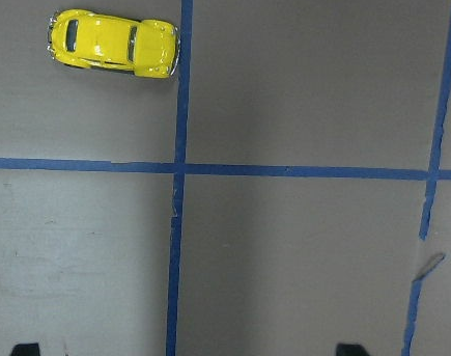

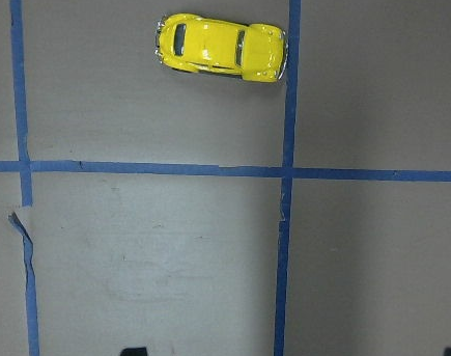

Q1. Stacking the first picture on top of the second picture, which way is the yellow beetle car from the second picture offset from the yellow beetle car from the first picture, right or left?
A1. right

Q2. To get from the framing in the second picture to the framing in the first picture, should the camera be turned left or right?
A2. right

